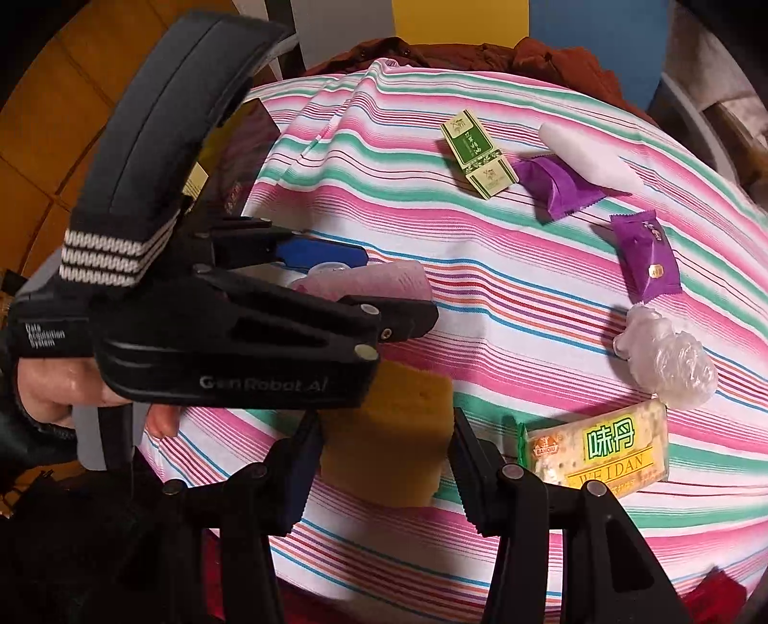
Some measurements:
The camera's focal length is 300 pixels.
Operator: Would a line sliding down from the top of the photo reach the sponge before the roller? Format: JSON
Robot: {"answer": "no"}
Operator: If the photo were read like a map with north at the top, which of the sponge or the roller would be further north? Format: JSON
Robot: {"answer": "the roller"}
